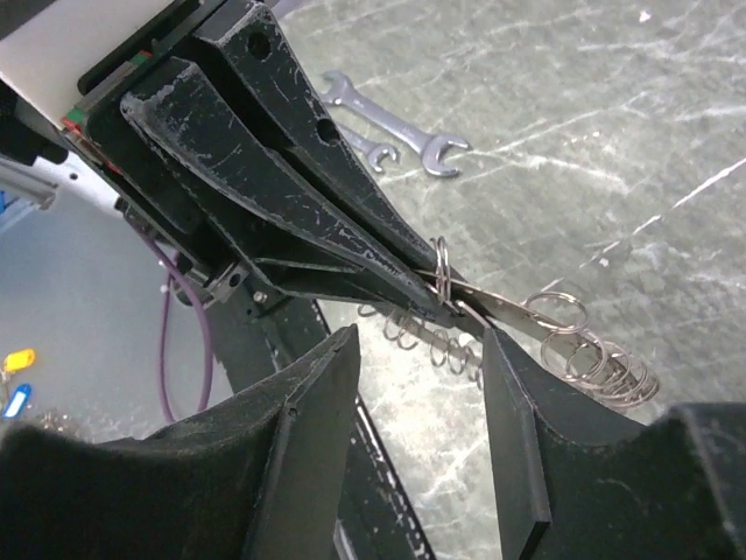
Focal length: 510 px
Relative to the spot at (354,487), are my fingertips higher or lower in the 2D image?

Higher

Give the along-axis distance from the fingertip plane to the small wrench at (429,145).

Roughly 14.3in

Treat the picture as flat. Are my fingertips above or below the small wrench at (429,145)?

Below

